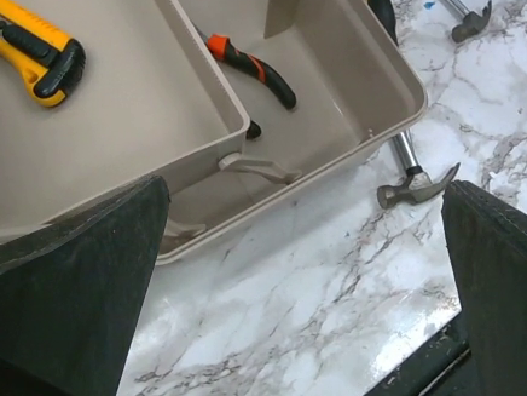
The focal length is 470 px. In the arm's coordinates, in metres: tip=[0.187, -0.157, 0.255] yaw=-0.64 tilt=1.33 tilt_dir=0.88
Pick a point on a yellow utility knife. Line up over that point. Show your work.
Yellow utility knife: at (46, 55)
Going straight down, the gripper lands at: (255, 293)
Offset right in the image ≈ -0.127 m
Offset up in the image ≈ 0.099 m
Image right, in the arm's axes = (cos(yaw), sin(yaw)) = (cos(-0.64), sin(-0.64)) = (0.802, -0.597)
Image up, in the arm's axes = (-sin(yaw), cos(yaw)) = (0.597, 0.802)
Move = offset right · image right + offset up · image up = -0.127 · (0.802, -0.597) + 0.099 · (0.597, 0.802) = (-0.043, 0.155) m
New position = tip + move = (0.187, -0.157) + (-0.043, 0.155) = (0.144, -0.002) m
Distance to move = √((-0.043)² + 0.155²) = 0.161 m
Lined up to begin with (within 0.02 m)? 0.161 ≥ 0.02, so no
